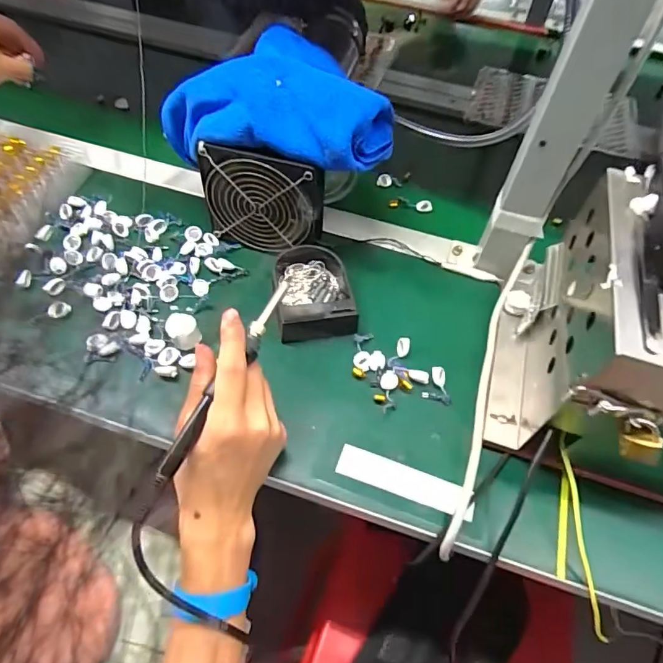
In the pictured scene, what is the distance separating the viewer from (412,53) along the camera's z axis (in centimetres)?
105.2

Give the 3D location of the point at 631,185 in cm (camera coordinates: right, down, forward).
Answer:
(24.8, -12.1, 39.4)

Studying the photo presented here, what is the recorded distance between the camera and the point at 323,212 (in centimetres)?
58.8

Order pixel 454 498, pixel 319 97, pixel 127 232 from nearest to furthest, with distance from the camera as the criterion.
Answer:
pixel 454 498 < pixel 319 97 < pixel 127 232

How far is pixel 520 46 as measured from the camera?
959mm

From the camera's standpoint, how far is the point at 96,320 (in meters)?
0.47

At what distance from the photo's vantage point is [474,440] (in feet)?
1.36

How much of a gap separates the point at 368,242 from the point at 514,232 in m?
0.16

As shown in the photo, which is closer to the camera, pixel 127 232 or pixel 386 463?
pixel 386 463

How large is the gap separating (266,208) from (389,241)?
0.15 meters

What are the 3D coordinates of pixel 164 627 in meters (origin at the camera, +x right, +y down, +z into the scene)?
(-0.169, 0.300, 0.485)

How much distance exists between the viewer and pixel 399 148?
0.80m

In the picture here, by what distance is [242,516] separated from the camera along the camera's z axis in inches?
14.11

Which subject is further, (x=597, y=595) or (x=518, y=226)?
(x=518, y=226)

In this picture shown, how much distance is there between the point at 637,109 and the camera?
2.786 ft

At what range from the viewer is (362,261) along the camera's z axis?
54.8 centimetres

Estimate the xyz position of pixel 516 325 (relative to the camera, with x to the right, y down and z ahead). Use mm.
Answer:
(188, -7, 486)

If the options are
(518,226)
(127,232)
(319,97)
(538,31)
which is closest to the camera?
(319,97)

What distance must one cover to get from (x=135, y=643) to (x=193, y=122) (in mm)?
500

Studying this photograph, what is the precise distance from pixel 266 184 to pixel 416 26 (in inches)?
31.71

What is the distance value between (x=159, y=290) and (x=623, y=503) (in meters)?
0.47

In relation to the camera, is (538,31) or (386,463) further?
(538,31)

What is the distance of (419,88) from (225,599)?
2.564 ft
